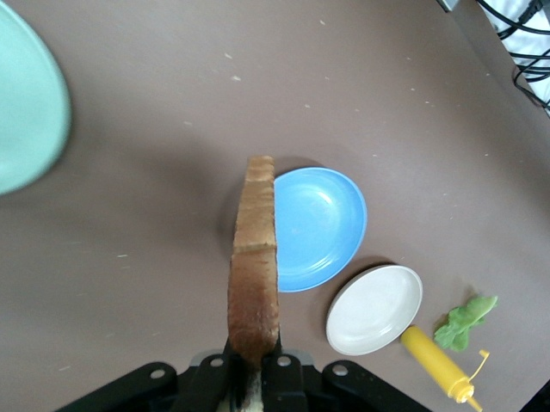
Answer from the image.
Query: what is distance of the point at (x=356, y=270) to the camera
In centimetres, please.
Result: That's 57.7 centimetres.
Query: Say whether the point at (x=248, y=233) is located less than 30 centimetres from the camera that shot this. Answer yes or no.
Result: yes
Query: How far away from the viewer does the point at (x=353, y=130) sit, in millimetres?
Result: Close to 466 millimetres.
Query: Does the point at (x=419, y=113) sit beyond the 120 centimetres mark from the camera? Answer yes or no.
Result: no
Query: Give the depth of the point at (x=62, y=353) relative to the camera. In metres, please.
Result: The camera is 0.453 metres from the point at (x=62, y=353).
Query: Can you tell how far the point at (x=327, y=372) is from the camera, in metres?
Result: Maybe 0.108 metres.
